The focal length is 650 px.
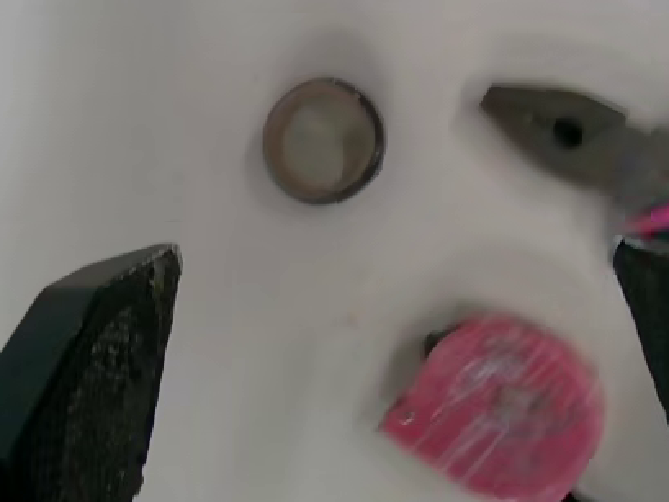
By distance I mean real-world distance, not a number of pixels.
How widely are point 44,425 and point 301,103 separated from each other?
0.165m

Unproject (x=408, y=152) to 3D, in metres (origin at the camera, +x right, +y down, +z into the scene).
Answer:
(0.024, -0.032, 0.207)

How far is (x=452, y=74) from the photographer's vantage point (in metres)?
0.198

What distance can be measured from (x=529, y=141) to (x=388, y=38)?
57 mm

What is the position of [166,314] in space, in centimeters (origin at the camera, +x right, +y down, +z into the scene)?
(-2.6, 1.0, 10.0)

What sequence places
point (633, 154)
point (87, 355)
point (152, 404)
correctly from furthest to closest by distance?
point (633, 154), point (152, 404), point (87, 355)

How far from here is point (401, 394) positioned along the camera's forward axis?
215 mm

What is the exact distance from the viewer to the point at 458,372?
0.186m

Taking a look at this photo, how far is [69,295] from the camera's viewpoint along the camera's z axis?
75mm

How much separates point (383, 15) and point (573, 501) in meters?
0.162

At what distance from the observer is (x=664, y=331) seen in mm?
90

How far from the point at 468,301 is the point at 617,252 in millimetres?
104

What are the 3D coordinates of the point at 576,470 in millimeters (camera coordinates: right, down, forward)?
(64, 58, 175)

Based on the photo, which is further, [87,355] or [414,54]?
[414,54]

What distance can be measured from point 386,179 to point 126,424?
0.144 m

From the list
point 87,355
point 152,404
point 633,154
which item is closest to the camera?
point 87,355

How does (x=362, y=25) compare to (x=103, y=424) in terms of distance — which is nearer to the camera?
(x=103, y=424)

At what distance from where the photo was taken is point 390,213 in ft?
0.696

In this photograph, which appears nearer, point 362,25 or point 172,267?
point 172,267

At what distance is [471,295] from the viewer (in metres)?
0.207

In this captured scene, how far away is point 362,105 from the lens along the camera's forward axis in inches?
8.15

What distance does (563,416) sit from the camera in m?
0.177
